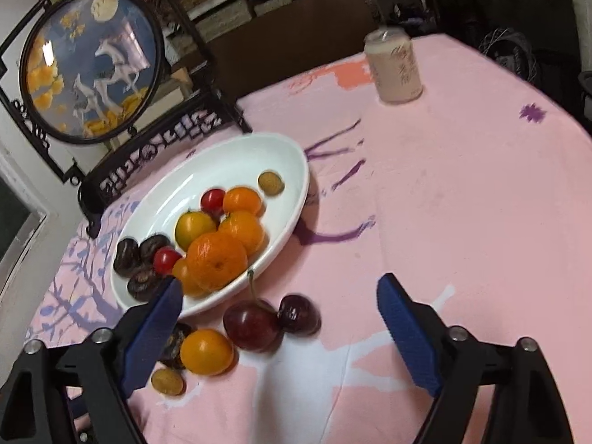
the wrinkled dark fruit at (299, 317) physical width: 0.027 meters.
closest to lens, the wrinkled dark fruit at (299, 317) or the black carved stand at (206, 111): The wrinkled dark fruit.
